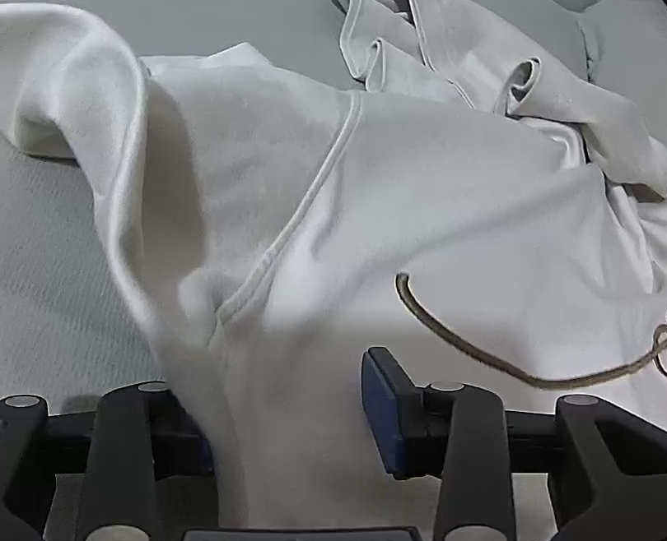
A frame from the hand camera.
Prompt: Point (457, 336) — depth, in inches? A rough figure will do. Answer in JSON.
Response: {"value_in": 7}

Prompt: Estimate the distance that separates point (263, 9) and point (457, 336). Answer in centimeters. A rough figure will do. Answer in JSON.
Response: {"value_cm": 20}

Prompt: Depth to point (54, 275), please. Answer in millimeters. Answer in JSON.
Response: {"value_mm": 153}

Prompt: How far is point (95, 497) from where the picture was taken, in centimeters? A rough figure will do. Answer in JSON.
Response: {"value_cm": 7}

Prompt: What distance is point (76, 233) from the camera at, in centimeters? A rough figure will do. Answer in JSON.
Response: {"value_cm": 16}

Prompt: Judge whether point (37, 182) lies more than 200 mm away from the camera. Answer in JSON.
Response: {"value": false}

